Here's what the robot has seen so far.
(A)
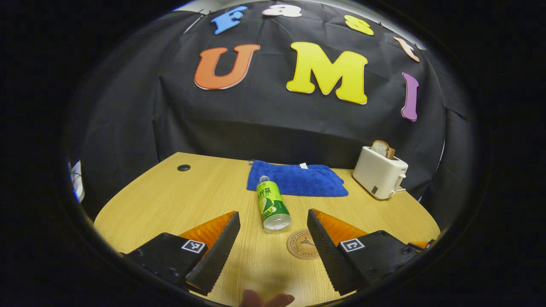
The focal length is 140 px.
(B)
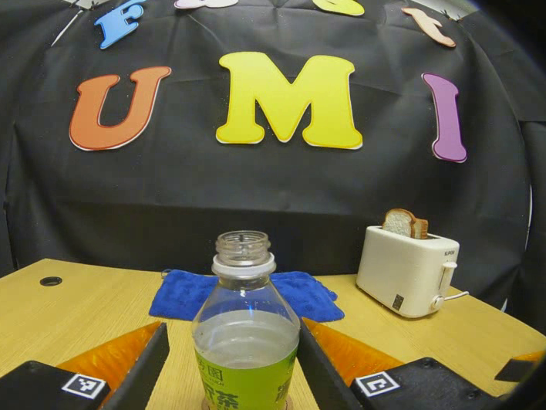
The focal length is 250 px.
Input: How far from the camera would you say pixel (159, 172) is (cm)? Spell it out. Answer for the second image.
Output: fifty-one centimetres
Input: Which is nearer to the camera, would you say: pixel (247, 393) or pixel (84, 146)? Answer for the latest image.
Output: pixel (247, 393)
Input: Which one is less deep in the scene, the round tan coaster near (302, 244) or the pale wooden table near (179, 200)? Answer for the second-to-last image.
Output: the round tan coaster
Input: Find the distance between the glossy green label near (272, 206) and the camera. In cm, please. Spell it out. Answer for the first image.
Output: twenty-four centimetres
